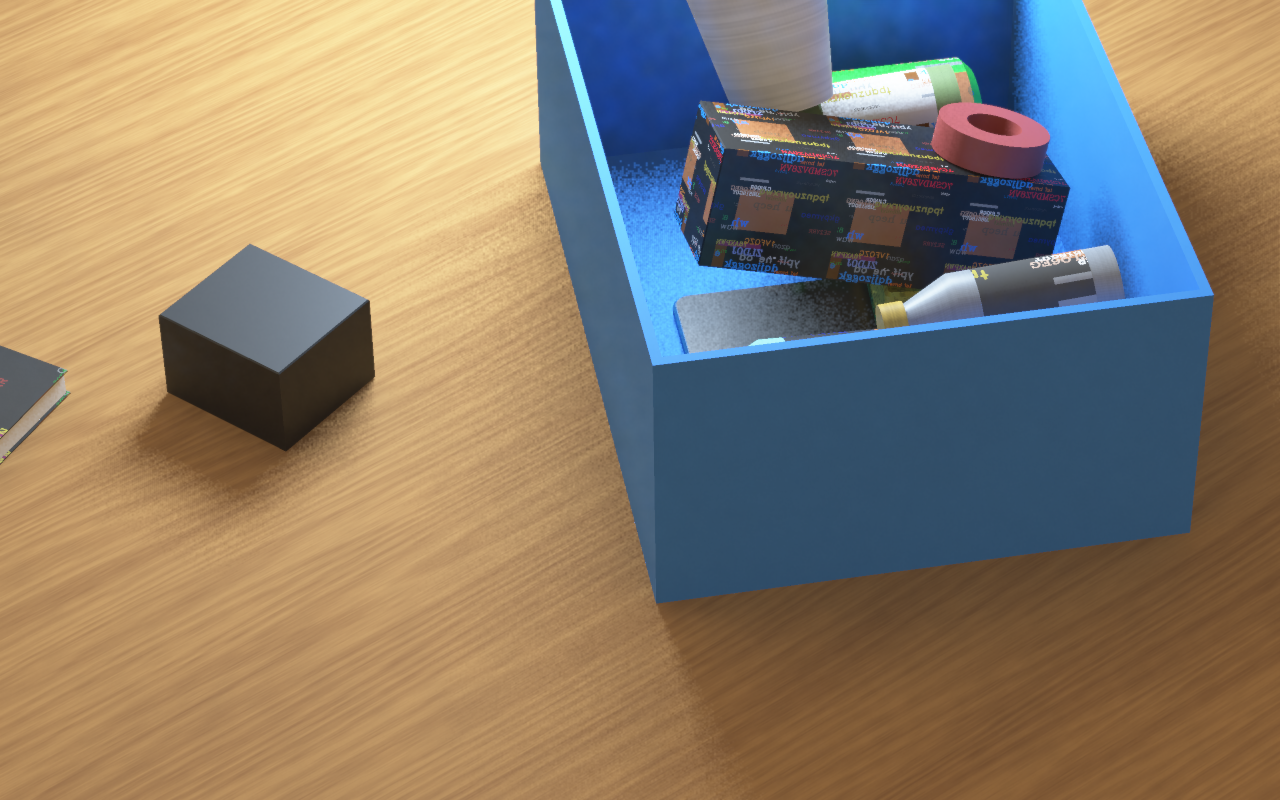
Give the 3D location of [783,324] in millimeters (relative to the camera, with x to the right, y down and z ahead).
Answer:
(84, -44, 2408)

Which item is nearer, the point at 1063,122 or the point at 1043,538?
the point at 1043,538

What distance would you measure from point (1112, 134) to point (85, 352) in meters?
0.609

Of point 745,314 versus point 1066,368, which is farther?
point 745,314

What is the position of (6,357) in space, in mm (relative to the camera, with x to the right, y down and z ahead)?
(-365, -25, 2384)

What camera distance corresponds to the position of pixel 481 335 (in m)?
2.421

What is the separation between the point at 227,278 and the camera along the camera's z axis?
2371 mm

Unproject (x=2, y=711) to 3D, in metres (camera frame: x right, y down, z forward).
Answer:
(-0.338, 0.165, 2.192)

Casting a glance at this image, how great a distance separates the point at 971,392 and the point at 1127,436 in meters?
0.099

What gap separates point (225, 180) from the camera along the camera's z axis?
2.536 meters

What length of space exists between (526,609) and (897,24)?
49.0cm

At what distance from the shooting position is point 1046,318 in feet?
7.098

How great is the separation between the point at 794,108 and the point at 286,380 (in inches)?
12.89

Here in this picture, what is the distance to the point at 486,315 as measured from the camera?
2435 mm

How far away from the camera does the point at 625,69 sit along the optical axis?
2504mm

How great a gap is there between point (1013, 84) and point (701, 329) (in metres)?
0.288

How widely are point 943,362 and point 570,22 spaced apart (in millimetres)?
418

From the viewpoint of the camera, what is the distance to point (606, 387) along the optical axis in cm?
235.0

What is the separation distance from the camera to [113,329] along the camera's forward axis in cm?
243.0

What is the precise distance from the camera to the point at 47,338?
95.45 inches
